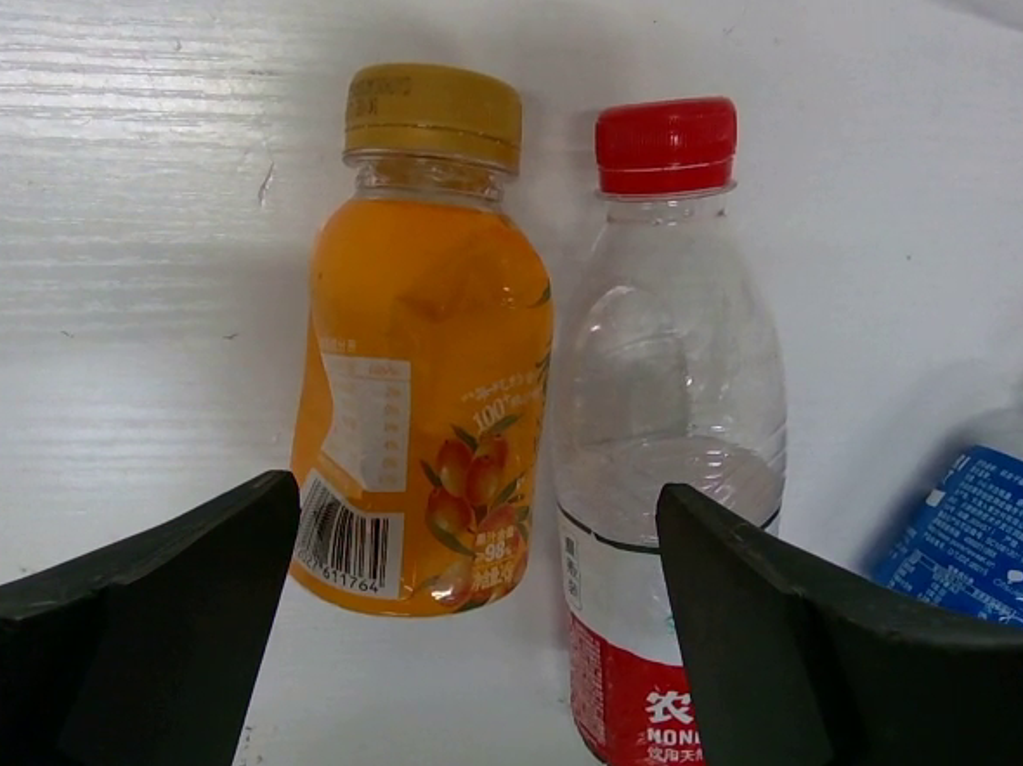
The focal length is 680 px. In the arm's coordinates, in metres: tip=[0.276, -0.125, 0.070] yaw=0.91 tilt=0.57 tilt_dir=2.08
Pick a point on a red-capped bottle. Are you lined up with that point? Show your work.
Red-capped bottle: pixel (673, 427)
Spot straight below the gripper: (473, 491)
Gap right in the picture: about 0.051 m
Gap up in the picture: about 0.007 m
Picture right, in the arm's axes = (cos(yaw), sin(yaw)) = (cos(0.91), sin(0.91)) = (0.614, 0.790)
Picture up, in the arm's axes = (-sin(yaw), cos(yaw)) = (-0.790, 0.614)
Move = gap right * picture right + gap up * picture up = 0.051 * (0.614, 0.790) + 0.007 * (-0.790, 0.614) = (0.026, 0.045) m
Target = tip + move = (0.276, -0.125) + (0.026, 0.045) = (0.302, -0.080) m
Distance to move = sqrt(0.026^2 + 0.045^2) = 0.052 m
Lined up (within 0.02 m)? 0.052 >= 0.02, so no
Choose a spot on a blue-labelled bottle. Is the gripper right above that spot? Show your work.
Blue-labelled bottle: pixel (977, 539)
Spot straight below the gripper: (473, 491)
Gap right in the picture: about 0.173 m
Gap up in the picture: about -0.049 m
Picture right, in the arm's axes = (cos(yaw), sin(yaw)) = (cos(0.91), sin(0.91)) = (0.614, 0.790)
Picture up, in the arm's axes = (-sin(yaw), cos(yaw)) = (-0.790, 0.614)
Move = gap right * picture right + gap up * picture up = 0.173 * (0.614, 0.790) + (-0.049) * (-0.790, 0.614) = (0.145, 0.107) m
Target = tip + move = (0.276, -0.125) + (0.145, 0.107) = (0.421, -0.018) m
Distance to move = sqrt(0.145^2 + 0.107^2) = 0.180 m
Lined up (within 0.02 m)? 0.180 >= 0.02, so no
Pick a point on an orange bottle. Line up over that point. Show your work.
Orange bottle: pixel (417, 392)
Spot straight below the gripper: (473, 491)
Gap right in the picture: about -0.012 m
Gap up in the picture: about 0.025 m
Picture right, in the arm's axes = (cos(yaw), sin(yaw)) = (cos(0.91), sin(0.91)) = (0.614, 0.790)
Picture up, in the arm's axes = (-sin(yaw), cos(yaw)) = (-0.790, 0.614)
Move = gap right * picture right + gap up * picture up = -0.012 * (0.614, 0.790) + 0.025 * (-0.790, 0.614) = (-0.027, 0.006) m
Target = tip + move = (0.276, -0.125) + (-0.027, 0.006) = (0.249, -0.119) m
Distance to move = sqrt((-0.027)^2 + 0.006^2) = 0.028 m
Lined up to begin with (within 0.02 m)? 0.028 >= 0.02, so no
